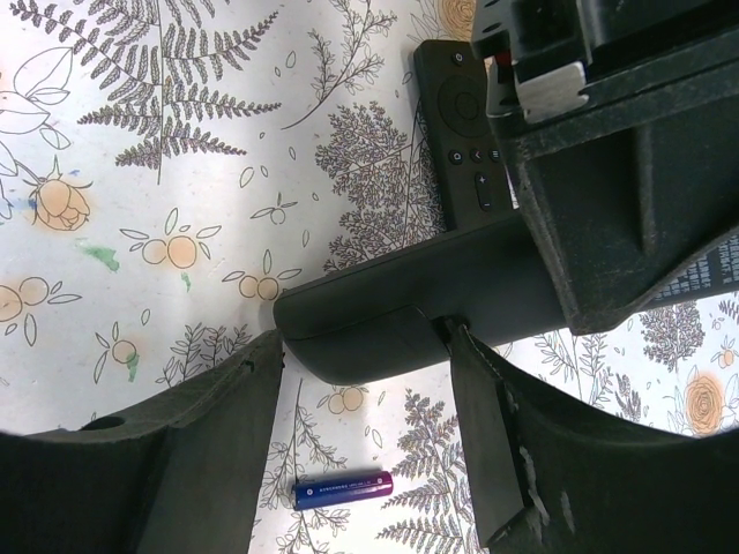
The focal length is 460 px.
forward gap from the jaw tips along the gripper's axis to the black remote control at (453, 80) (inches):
5.4
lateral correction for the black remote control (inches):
1.6 right
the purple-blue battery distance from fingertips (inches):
3.0
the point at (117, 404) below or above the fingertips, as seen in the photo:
below
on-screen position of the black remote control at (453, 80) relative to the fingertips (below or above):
above
